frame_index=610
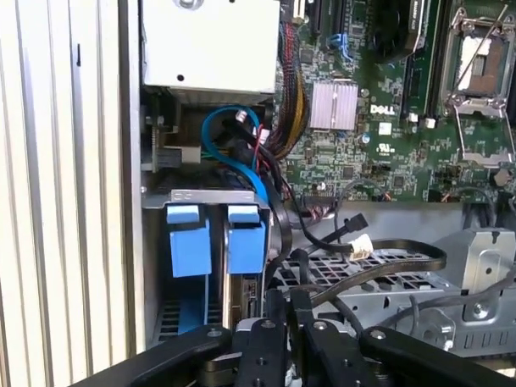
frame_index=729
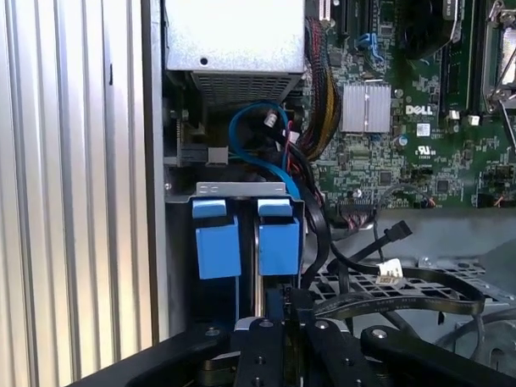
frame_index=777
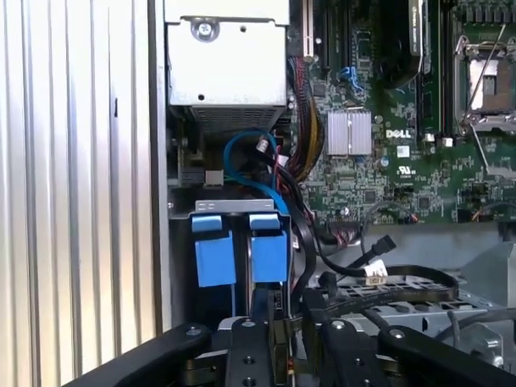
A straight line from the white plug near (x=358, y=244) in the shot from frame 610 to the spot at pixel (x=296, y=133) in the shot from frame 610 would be 9.2 centimetres long.
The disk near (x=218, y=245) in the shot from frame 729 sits 16.6 centimetres from the camera.
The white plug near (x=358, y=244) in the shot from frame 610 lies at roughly 21.9 centimetres from the camera.
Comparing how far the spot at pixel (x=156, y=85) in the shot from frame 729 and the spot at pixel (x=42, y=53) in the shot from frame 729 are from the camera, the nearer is the spot at pixel (x=156, y=85) in the shot from frame 729.
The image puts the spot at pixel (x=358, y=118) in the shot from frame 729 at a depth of 29.7 centimetres.
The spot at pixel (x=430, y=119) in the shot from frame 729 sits 30.9 centimetres from the camera.
